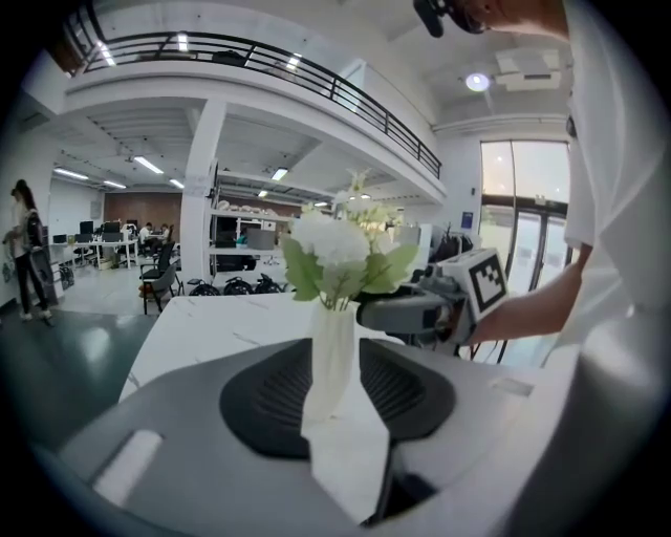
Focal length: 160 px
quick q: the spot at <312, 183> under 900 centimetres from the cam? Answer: Yes.
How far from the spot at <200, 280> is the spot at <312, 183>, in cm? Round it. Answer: 433 centimetres.
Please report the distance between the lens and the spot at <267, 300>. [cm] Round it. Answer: 60 centimetres.
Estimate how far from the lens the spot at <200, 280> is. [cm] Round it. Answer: 125 centimetres.
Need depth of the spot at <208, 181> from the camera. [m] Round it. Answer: 1.18 metres.
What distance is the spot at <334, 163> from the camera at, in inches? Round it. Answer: 125 inches.
